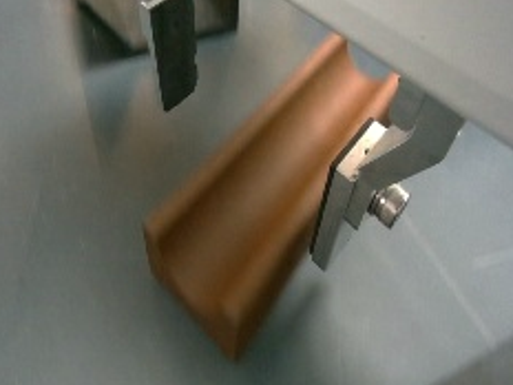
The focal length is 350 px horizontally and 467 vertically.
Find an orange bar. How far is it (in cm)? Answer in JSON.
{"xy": [228, 240], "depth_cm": 14.1}
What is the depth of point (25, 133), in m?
0.193
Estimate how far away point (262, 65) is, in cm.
23.2
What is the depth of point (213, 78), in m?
0.223
